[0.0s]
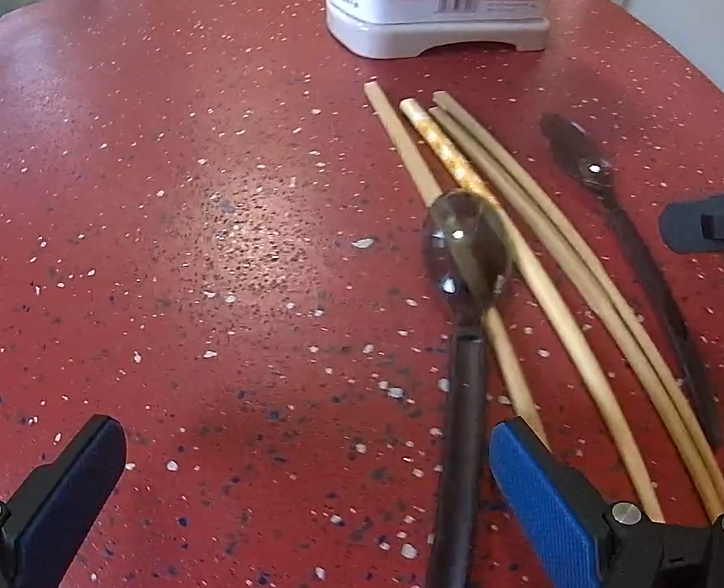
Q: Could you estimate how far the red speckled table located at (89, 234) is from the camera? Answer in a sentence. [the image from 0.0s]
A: The depth is 6.1 inches.
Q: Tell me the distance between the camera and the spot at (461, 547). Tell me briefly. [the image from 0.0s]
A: 4.0 inches.
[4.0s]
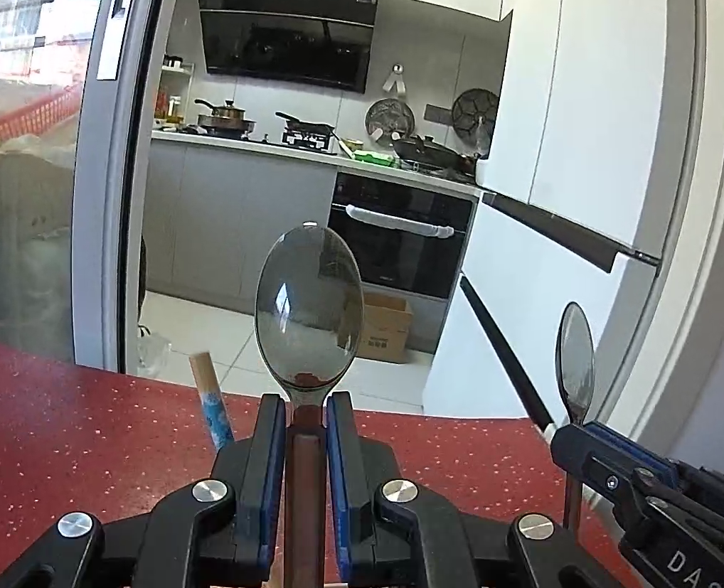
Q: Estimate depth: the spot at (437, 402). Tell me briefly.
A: About 53.0 inches.
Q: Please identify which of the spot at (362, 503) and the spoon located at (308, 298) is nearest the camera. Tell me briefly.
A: Closer: the spot at (362, 503)
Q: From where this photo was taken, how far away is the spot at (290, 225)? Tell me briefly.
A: Around 73.8 inches.
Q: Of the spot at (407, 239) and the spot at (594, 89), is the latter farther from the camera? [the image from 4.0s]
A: no
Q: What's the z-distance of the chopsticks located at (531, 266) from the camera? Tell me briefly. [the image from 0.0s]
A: Around 5.9 inches.
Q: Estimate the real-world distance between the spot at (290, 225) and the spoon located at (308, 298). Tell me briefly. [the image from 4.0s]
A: 70.9 inches or so.
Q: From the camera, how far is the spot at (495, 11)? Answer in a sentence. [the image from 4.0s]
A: The depth is 64.3 inches.
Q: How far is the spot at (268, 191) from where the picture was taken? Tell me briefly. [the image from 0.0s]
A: Maybe 6.7 inches.
